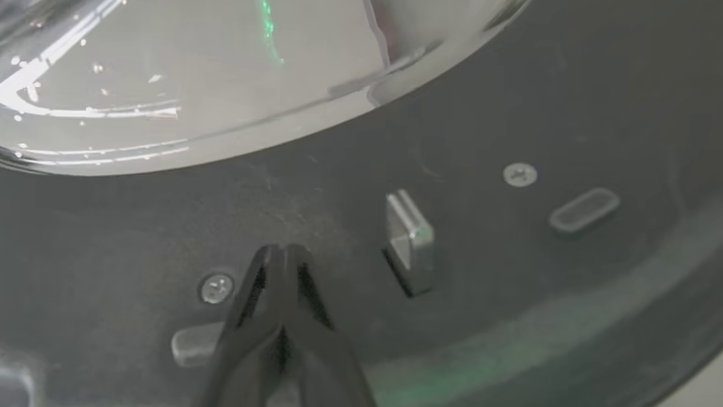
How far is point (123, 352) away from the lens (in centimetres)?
11.0

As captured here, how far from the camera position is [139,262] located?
126 millimetres

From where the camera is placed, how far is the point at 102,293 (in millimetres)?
121

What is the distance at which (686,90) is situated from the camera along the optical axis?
0.15m

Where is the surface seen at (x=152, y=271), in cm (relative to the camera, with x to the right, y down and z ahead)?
(-6.0, 1.9, 12.5)

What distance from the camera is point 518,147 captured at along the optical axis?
14.3 centimetres

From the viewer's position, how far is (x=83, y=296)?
12.0 cm

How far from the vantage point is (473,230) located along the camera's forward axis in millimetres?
126

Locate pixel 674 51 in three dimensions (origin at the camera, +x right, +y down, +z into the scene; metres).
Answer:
(0.091, -0.045, 0.157)

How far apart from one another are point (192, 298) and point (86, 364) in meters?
0.03

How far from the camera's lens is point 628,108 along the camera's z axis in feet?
0.48

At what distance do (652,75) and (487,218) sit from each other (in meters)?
0.07

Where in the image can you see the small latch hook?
(411, 240)
